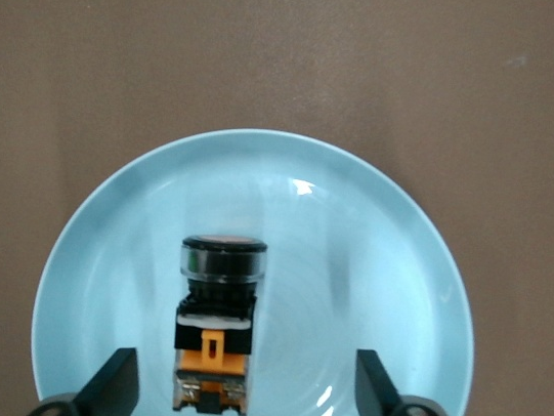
closer to camera: the orange switch @ column 215, row 313 or the pale blue plate @ column 391, row 281?
Between the orange switch @ column 215, row 313 and the pale blue plate @ column 391, row 281, the one closer to the camera is the orange switch.
please estimate depth for pixel column 271, row 162
In centimetres, please.
Seen from the camera, pixel column 271, row 162 lies at a depth of 17.2 centimetres.
depth check: pixel column 374, row 375 beyond pixel column 162, row 402?
No.
Could you estimate how far pixel column 259, row 180 is from the camera? In centimetres, please.
In camera coordinates, pixel column 259, row 180 has a depth of 17.6 centimetres.
How far are the orange switch @ column 215, row 313 and pixel column 356, row 235 from each other? In centimetres, please.
Measured point to point, the orange switch @ column 215, row 313 and pixel column 356, row 235 are 7.1 centimetres apart.
Distance between the pale blue plate @ column 391, row 281 and pixel column 271, row 162 please
In centimetres, please.
From the pale blue plate @ column 391, row 281 to pixel column 271, row 162 it is 7.4 centimetres.
